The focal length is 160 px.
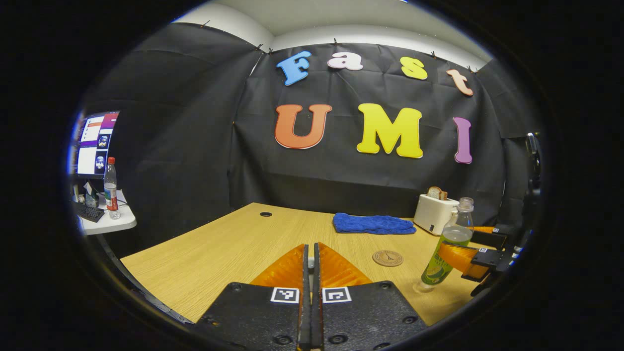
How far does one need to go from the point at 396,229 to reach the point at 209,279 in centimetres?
58.9

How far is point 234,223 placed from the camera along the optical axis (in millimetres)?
472

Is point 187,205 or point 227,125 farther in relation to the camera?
point 227,125

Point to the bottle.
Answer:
(436, 268)

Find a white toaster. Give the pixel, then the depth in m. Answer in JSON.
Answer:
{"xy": [435, 214], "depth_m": 0.446}

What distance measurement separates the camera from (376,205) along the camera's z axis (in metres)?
0.674

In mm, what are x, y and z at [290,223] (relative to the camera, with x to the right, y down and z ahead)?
(-78, 203, 553)

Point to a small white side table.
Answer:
[109,224]

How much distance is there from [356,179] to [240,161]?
2.094 ft

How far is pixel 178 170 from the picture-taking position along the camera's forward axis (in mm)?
549

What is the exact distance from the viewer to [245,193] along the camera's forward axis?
2.744 feet

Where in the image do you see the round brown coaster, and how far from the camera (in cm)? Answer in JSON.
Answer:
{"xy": [388, 258], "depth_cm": 31.9}

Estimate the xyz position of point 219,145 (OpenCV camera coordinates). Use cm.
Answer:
(-51.5, -19.3, 75.3)

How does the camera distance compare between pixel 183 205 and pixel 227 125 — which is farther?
pixel 227 125

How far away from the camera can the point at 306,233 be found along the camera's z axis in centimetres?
47.9

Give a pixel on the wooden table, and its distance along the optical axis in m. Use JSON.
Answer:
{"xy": [225, 250], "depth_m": 0.296}

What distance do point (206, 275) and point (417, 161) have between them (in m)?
0.874

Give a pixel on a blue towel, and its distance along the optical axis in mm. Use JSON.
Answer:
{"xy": [373, 224], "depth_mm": 532}

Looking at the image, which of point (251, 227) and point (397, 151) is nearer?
point (251, 227)

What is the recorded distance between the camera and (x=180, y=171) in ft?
1.833

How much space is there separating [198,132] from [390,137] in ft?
3.141

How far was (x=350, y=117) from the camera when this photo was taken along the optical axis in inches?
28.52

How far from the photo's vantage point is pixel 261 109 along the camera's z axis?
82.2cm
